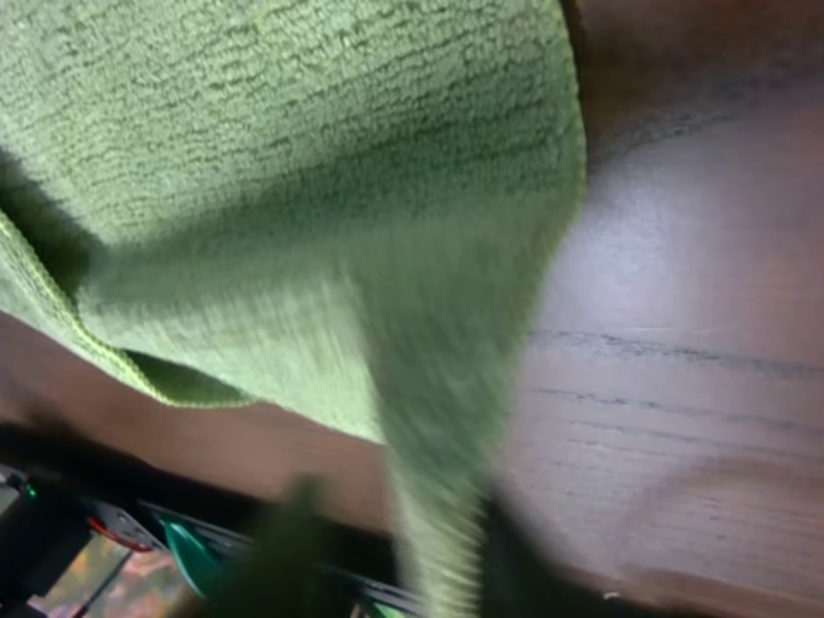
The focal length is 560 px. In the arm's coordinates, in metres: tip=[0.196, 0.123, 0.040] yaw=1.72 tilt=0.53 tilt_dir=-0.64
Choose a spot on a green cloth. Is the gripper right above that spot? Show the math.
Green cloth: at (248, 187)
Spot straight below the gripper: (426, 419)
Offset right in the picture ≈ -0.057 m
Offset up in the picture ≈ 0.019 m
Picture right, in the arm's axes = (cos(yaw), sin(yaw)) = (cos(1.72), sin(1.72)) = (-0.149, 0.989)
Picture up, in the arm's axes = (-sin(yaw), cos(yaw)) = (-0.989, -0.149)
Move = offset right × picture right + offset up × picture up = -0.057 × (-0.149, 0.989) + 0.019 × (-0.989, -0.149) = (-0.010, -0.059) m
Target = tip + move = (0.196, 0.123) + (-0.010, -0.059) = (0.186, 0.064) m
Distance to move = √((-0.010)² + (-0.059)²) = 0.060 m
Lined up (within 0.02 m)? 0.060 ≥ 0.02, so no
